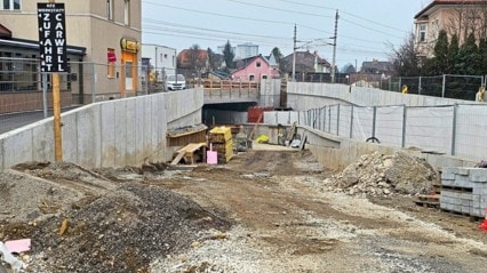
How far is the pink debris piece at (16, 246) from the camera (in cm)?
739.5
